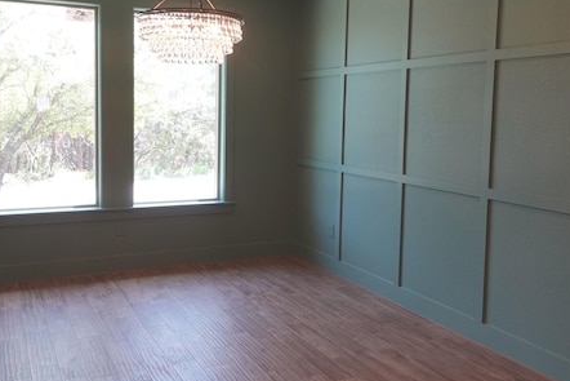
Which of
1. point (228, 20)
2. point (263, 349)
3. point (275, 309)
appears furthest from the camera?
point (275, 309)

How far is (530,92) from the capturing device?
10.4ft

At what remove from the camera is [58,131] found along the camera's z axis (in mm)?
4551

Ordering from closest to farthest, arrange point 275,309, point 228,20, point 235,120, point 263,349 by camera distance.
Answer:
point 228,20, point 263,349, point 275,309, point 235,120

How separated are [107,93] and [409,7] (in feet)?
8.16

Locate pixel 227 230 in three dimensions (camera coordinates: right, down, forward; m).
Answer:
(-0.54, 0.37, 5.31)

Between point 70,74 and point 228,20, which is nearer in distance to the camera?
point 228,20

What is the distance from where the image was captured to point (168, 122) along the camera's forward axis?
4.98m

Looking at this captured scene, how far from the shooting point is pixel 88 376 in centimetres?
295

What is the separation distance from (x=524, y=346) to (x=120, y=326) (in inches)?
95.3

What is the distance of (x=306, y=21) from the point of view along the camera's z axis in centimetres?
519

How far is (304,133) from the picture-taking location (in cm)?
530

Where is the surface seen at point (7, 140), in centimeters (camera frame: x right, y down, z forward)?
(-222, -40, 439)

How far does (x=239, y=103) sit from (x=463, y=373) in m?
3.03

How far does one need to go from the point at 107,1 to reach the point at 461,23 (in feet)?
9.16

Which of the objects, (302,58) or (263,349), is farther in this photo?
(302,58)

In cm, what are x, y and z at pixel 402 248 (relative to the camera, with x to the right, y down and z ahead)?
(85, 41, 414)

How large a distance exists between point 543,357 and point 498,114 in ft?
4.48

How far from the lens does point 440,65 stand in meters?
3.72

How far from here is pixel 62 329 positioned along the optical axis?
11.5 feet

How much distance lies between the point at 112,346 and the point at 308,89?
2.90 m

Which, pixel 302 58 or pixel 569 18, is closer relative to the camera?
pixel 569 18

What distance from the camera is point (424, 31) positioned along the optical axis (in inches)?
151
